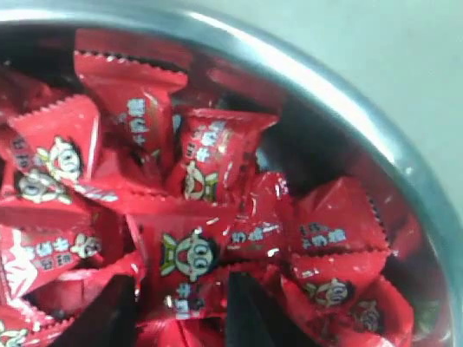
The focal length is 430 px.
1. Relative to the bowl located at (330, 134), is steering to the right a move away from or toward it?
Toward
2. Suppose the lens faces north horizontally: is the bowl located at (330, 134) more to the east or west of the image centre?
East
